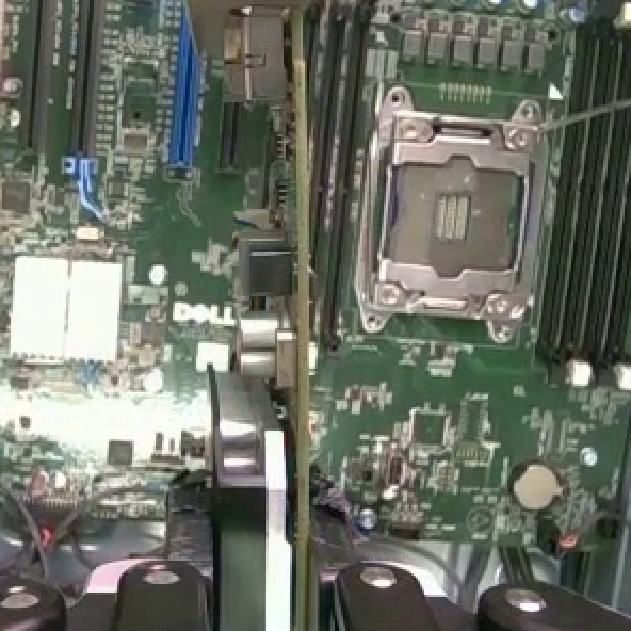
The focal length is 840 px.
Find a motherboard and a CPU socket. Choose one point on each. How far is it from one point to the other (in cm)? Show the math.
Motherboard: at (497, 54), depth ≈ 34.7 cm
CPU socket: at (455, 182), depth ≈ 35.0 cm
Difference in the image plane ≈ 5.6 cm
Depth difference = 35.0 - 34.7 = 0.3 cm
Total distance = √(difference in the image plane² + depth difference²) = √(5.6² + 0.3²) = 5.6 cm
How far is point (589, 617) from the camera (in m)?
0.096
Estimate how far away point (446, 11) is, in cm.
34.5
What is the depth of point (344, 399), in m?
0.361
